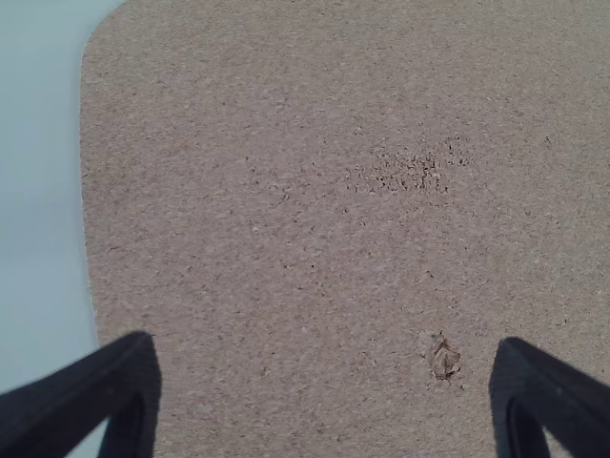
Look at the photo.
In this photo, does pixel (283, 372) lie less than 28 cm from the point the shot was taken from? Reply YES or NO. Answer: YES.
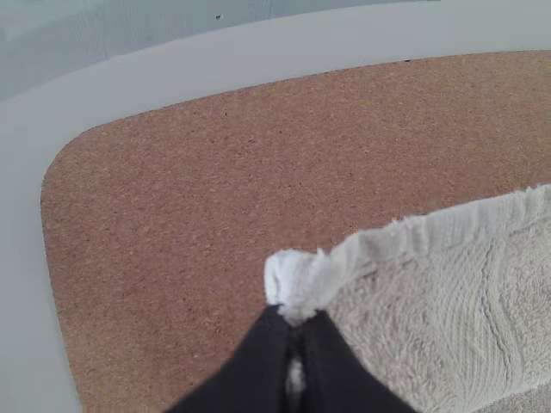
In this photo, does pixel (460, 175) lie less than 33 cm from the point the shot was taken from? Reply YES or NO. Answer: YES.
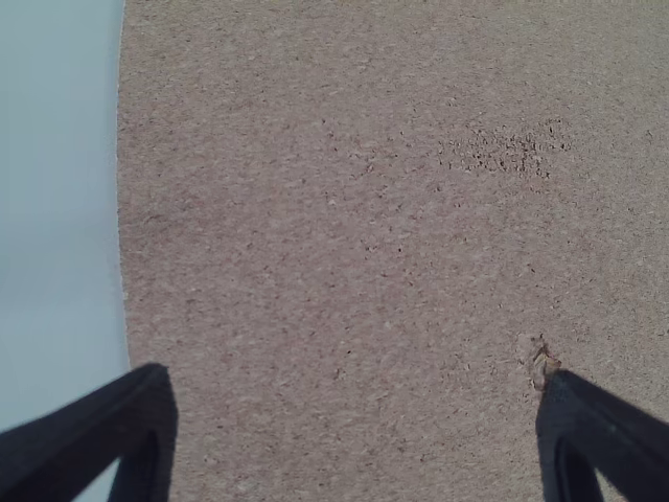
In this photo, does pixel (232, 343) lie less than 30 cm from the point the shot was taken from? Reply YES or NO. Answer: YES.
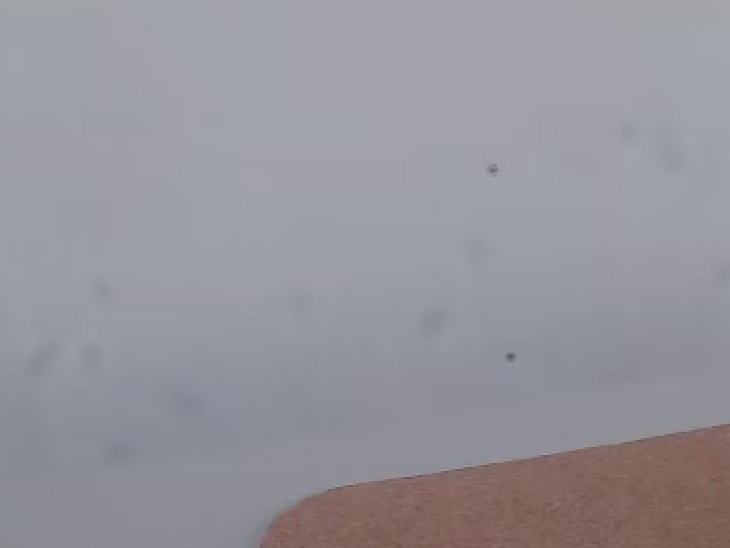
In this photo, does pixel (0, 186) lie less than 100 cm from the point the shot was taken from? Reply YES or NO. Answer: YES.
